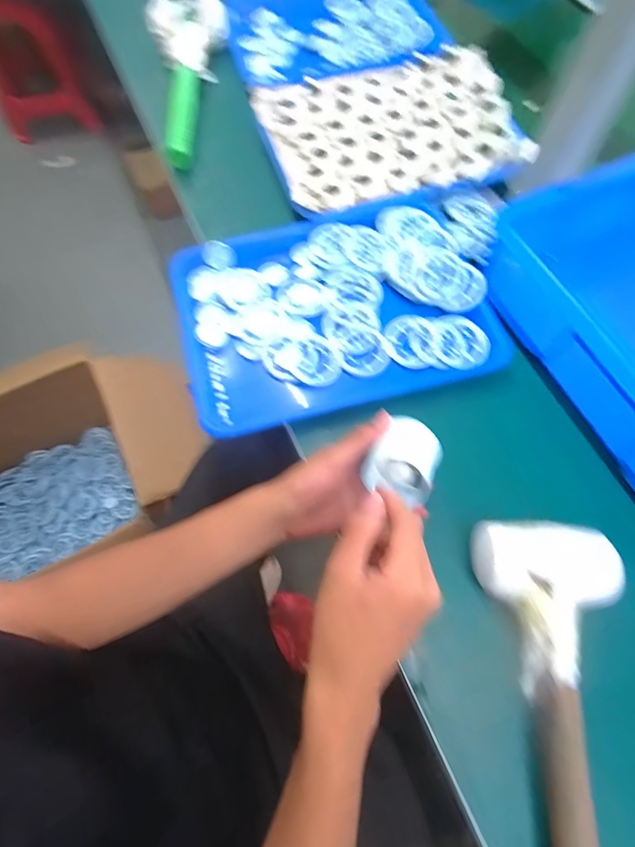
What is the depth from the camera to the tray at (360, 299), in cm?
48.8
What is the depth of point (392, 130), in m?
0.571
